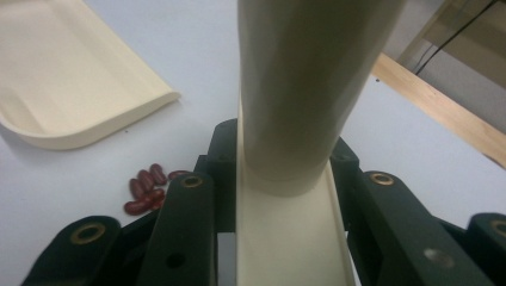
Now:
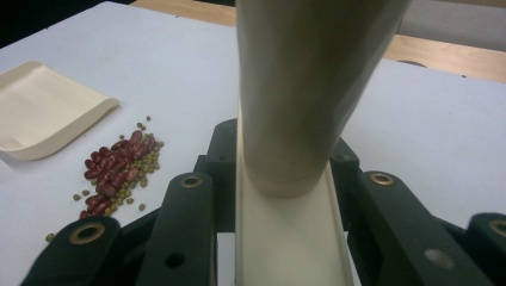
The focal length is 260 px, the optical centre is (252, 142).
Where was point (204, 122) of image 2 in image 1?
hidden
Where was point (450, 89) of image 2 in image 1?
out of view
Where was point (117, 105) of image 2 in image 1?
[176, 100]
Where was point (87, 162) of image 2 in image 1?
[133, 183]
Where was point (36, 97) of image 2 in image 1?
[60, 38]
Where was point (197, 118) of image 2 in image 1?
hidden
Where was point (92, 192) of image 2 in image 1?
hidden
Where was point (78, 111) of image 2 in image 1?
[120, 86]
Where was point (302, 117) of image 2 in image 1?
on the gripper
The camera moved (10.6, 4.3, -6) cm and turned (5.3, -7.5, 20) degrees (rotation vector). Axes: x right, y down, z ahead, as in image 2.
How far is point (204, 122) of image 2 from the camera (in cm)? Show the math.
Same point in image 1: hidden, so can't triangulate
Estimated depth ~ 24.8 cm
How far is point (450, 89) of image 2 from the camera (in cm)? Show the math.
Same point in image 1: out of view, so can't triangulate
Estimated depth ~ 24.4 cm
